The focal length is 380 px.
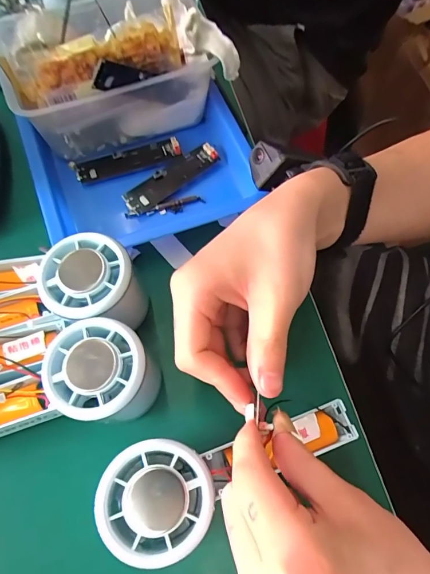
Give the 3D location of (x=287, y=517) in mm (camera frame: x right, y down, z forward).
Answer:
(28, 90, 138)

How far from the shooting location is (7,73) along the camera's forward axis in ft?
0.904

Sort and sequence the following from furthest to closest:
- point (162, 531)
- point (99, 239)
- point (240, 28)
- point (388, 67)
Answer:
1. point (388, 67)
2. point (240, 28)
3. point (99, 239)
4. point (162, 531)

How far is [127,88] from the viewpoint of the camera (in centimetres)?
29.2

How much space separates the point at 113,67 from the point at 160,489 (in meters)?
0.277

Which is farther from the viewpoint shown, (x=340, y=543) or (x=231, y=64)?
(x=231, y=64)

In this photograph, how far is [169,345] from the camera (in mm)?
278

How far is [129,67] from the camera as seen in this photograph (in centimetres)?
28.8

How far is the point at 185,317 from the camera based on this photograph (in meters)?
0.197

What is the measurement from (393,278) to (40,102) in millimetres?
329

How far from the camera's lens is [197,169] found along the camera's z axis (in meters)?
0.338

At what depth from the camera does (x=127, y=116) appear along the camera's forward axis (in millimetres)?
322

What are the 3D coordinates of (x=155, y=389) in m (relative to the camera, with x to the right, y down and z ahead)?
(-0.042, 0.074, 0.261)

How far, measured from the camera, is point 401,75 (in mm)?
913

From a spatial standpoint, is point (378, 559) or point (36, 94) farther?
point (36, 94)

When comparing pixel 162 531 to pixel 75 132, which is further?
pixel 75 132

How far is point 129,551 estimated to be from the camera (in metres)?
0.168

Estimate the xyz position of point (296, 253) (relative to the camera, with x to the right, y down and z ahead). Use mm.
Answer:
(45, -17, 206)

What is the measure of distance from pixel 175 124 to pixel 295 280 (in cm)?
22.1

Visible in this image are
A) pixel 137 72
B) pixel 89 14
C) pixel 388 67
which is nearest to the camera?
pixel 137 72

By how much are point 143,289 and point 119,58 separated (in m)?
0.168

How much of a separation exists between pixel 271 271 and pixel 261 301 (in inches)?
0.66

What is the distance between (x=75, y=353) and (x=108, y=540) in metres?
0.096
